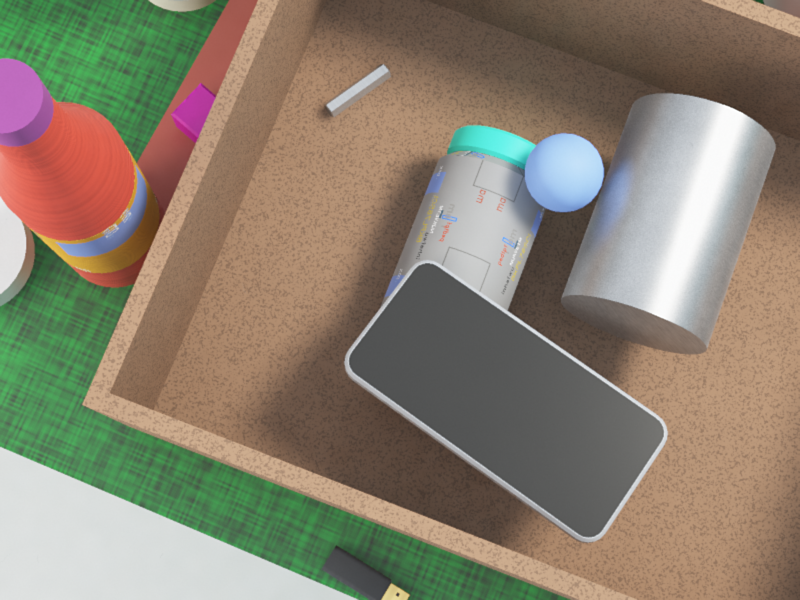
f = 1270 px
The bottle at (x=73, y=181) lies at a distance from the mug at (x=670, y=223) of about 28.1 cm.
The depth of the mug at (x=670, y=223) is 61.5 cm.
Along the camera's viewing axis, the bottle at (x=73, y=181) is 54.6 cm out.
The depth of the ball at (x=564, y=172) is 62.9 cm.
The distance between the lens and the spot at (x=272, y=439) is 69.0 cm.
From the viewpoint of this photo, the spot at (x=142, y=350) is 60.9 cm away.
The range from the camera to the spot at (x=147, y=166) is 71.9 cm.
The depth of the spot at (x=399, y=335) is 62.8 cm.
